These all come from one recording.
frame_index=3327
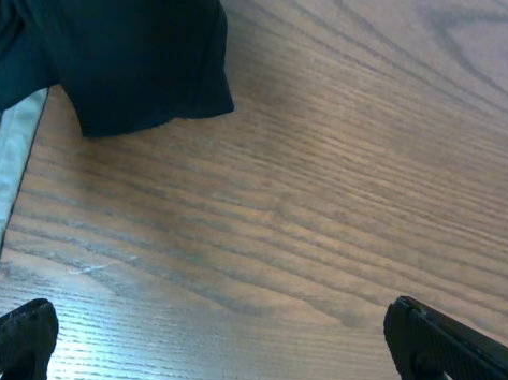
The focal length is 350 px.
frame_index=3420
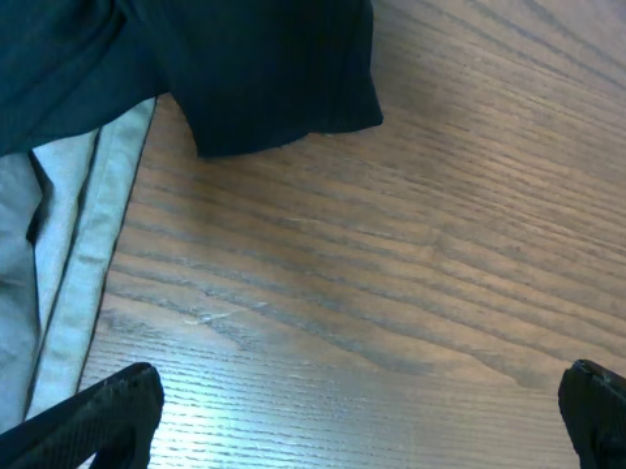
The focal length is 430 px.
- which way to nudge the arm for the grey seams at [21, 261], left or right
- Left.
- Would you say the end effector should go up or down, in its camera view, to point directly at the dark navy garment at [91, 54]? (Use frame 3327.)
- Up.
